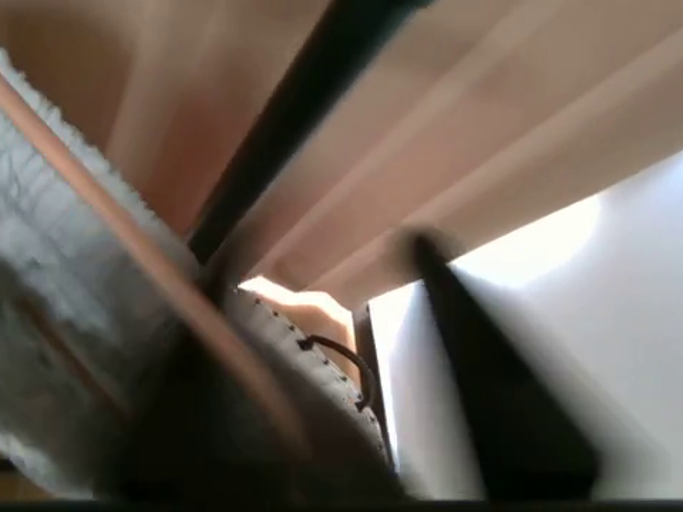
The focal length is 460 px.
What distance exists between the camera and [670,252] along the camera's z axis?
0.73m

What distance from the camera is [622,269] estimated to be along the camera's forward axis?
2.554 ft

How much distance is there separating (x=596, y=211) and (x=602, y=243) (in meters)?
0.06

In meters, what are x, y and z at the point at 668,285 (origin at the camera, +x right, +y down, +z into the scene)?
(0.482, 0.043, 0.728)

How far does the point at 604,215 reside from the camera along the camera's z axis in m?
0.80

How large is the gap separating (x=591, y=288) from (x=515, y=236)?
173mm

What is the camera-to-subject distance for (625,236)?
0.78 meters

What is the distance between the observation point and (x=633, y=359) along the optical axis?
0.76 m

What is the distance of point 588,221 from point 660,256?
121mm

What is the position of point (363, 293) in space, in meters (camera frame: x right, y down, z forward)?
(0.056, 0.103, 1.270)

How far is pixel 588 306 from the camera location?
2.687 ft

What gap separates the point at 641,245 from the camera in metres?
0.76

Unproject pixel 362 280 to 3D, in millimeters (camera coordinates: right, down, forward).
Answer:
(48, 63, 1182)

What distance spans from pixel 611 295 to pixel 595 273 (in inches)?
1.67

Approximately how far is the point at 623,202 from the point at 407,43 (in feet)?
1.60

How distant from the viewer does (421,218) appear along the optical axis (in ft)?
2.94

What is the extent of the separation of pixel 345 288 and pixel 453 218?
0.41 m

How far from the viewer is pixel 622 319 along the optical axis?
0.78 m
